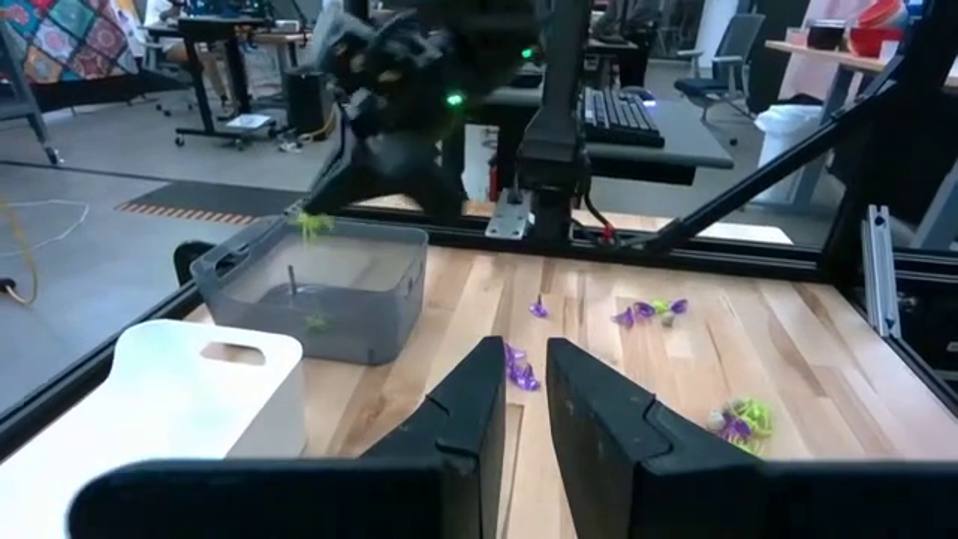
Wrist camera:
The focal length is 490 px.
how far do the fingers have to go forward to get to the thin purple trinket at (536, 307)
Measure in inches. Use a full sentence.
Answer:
Counting only the direction the gripper points, the thin purple trinket at (536, 307) is ahead of the jaw tips by 15.5 inches.
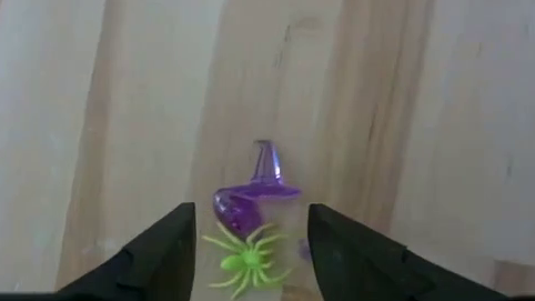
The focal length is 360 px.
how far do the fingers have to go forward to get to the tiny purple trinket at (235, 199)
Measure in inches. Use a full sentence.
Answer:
Counting only the direction the gripper points, the tiny purple trinket at (235, 199) is ahead of the jaw tips by 1.1 inches.
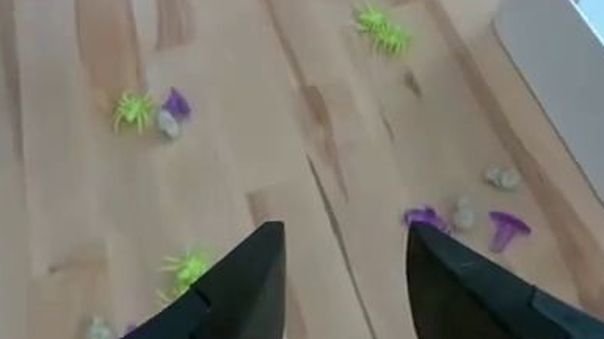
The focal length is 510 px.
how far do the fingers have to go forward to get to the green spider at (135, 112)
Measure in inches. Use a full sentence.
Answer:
Counting only the direction the gripper points, the green spider at (135, 112) is ahead of the jaw tips by 9.2 inches.
